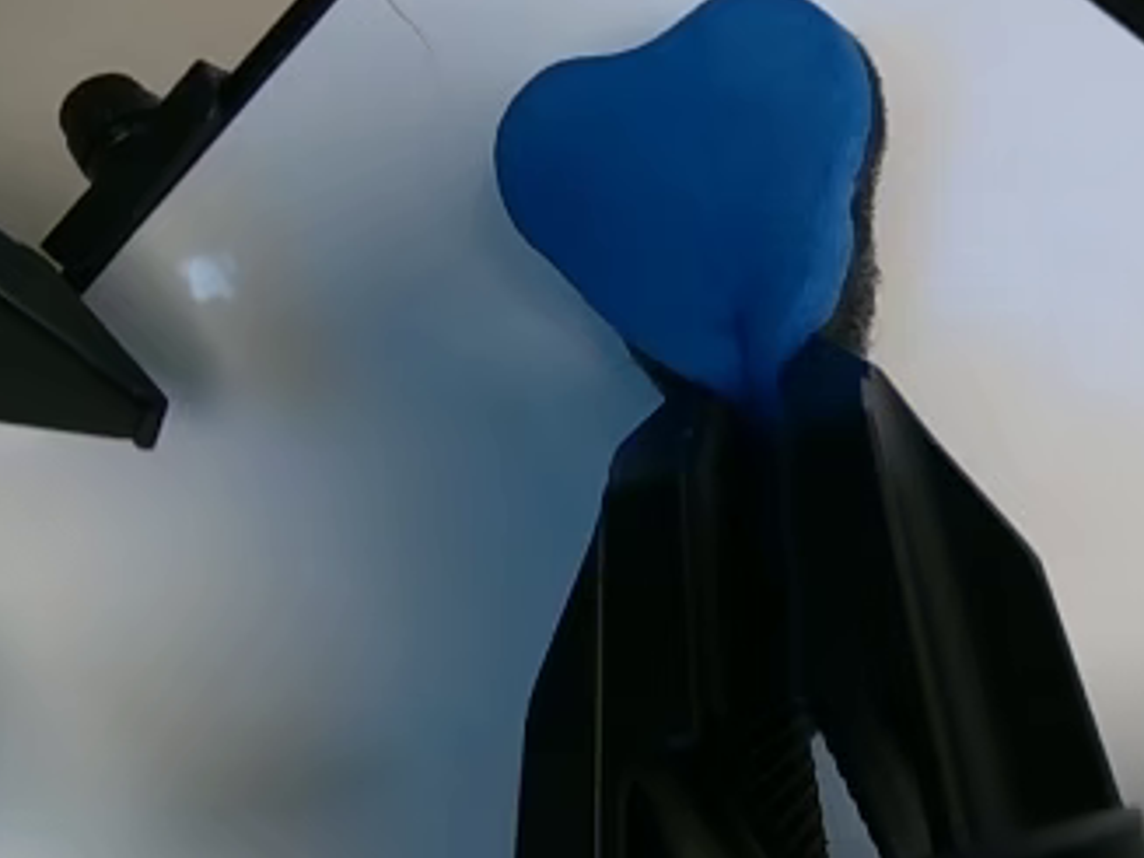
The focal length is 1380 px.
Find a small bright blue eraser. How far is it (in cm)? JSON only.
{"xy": [690, 176], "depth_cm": 14.0}
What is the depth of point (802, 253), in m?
0.133
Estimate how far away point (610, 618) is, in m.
0.099
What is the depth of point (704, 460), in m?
0.112
